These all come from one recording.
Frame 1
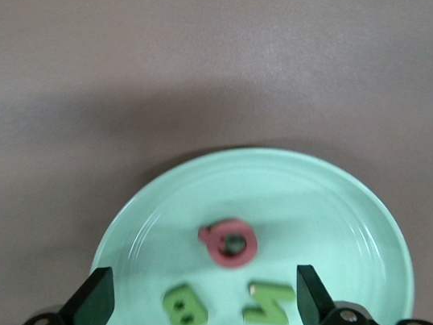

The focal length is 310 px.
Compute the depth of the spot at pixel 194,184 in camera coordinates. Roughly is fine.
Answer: Roughly 19 cm.
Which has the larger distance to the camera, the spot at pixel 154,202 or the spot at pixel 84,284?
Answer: The spot at pixel 154,202.
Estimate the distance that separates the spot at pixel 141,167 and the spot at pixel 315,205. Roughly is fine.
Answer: Roughly 11 cm.
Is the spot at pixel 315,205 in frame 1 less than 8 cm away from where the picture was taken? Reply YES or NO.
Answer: NO.
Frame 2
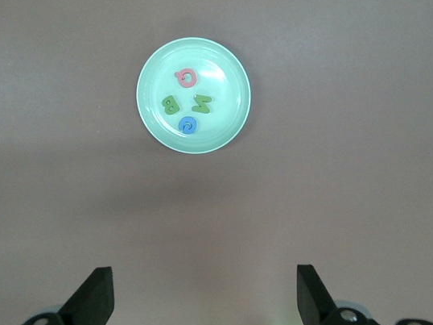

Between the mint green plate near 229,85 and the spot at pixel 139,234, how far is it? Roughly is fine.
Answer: Roughly 34 cm.
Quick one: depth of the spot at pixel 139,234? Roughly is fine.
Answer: Roughly 63 cm.
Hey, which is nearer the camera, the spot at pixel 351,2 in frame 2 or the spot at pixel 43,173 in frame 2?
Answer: The spot at pixel 351,2 in frame 2.
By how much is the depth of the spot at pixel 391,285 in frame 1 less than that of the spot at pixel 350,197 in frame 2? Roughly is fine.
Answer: 40 cm.
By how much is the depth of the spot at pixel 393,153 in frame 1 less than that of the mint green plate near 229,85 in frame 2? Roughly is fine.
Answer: 35 cm.
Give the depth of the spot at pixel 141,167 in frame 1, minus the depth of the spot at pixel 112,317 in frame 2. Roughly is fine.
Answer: -48 cm.
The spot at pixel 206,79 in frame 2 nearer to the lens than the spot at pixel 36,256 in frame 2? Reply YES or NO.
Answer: YES.
